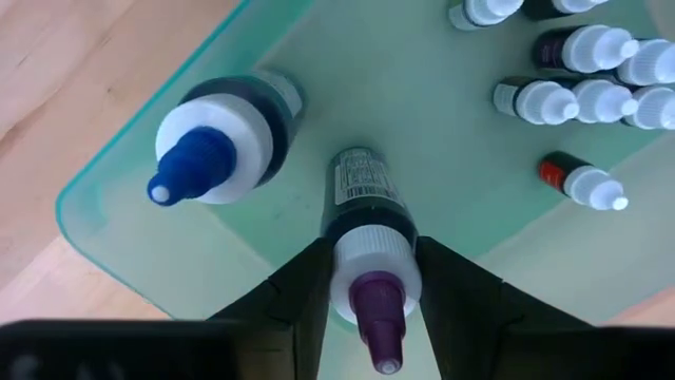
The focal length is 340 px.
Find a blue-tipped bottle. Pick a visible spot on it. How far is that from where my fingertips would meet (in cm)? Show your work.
Where the fingertips would meet: at (372, 253), depth ≈ 11.0 cm
Blue-tipped bottle: at (226, 133), depth ≈ 8.2 cm
Ahead = object depth - fingertip depth = 8.2 - 11.0 = -2.8 cm
Right of the fingertips ≈ -3.8 cm
Down from the fingertips ≈ -3.4 cm
Distance = √(ahead² + right² + down²) = √((-2.8)² + (-3.8)² + (-3.4)²) = 5.8 cm
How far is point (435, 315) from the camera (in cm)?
8.3
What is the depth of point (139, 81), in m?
0.173
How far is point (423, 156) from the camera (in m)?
0.190
